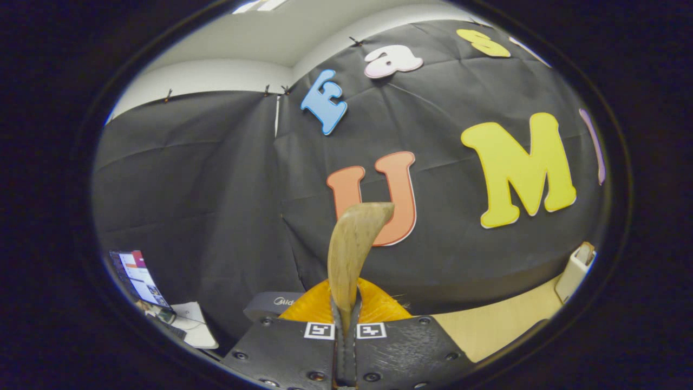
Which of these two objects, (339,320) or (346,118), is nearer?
(339,320)

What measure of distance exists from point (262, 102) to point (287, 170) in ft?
1.89

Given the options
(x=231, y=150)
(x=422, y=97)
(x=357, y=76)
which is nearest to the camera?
(x=422, y=97)

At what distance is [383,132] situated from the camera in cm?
56.0

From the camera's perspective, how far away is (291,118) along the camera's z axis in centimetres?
81.6

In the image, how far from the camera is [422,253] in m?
0.53

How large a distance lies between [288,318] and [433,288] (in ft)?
1.97

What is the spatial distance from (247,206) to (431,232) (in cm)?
77.6

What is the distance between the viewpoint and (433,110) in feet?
1.42

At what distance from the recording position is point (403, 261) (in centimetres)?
56.7

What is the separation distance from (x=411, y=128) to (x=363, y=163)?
0.22 m

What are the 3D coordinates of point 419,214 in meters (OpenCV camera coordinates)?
(0.235, 0.011, 0.525)

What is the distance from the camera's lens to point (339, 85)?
0.61 m

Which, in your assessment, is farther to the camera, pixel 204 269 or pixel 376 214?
pixel 204 269

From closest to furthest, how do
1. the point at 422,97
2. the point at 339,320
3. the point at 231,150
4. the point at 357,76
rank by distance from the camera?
the point at 339,320, the point at 422,97, the point at 357,76, the point at 231,150

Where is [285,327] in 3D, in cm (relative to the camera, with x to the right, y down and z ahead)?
(-2.8, 6.3, 6.4)

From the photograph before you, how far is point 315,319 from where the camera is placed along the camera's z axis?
0.258ft

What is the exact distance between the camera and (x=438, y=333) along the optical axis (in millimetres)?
54

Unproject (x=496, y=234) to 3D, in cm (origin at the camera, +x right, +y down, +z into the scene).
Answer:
(44.6, 7.8, 37.8)

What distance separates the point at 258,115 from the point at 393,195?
2.958 feet

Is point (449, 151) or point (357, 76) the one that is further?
point (357, 76)

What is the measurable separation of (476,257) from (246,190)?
97.8cm

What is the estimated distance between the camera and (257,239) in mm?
763
